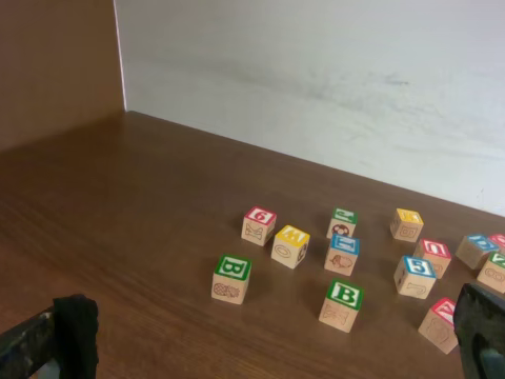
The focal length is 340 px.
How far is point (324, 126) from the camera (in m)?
0.606
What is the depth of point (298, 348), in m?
0.285
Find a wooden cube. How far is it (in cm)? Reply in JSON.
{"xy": [230, 273], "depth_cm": 31.0}
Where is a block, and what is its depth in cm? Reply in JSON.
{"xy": [341, 306], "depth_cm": 29.9}
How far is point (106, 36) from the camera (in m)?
0.662
